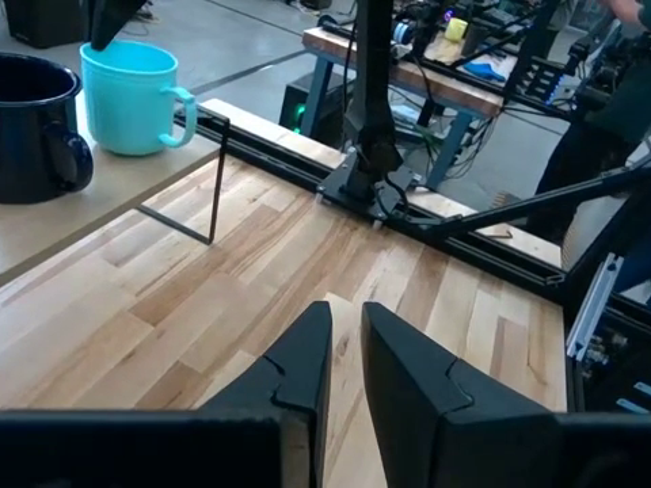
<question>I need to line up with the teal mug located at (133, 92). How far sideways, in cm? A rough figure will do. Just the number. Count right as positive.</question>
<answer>-18</answer>
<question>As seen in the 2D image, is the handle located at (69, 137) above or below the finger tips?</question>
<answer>Above.</answer>
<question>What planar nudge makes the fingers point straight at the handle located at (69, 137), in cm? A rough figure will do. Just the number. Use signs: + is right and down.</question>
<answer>-20, -2</answer>
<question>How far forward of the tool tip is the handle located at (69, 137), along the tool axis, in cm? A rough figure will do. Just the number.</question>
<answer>25</answer>
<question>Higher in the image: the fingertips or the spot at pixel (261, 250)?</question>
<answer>The spot at pixel (261, 250).</answer>
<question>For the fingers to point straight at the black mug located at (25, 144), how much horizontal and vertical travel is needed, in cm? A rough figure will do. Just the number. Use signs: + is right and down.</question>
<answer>-23, -2</answer>
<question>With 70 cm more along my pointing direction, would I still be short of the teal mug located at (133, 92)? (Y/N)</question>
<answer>N.</answer>
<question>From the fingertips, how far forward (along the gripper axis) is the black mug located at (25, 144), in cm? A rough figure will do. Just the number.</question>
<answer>24</answer>
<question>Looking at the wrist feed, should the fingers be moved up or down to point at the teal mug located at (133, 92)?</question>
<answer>up</answer>
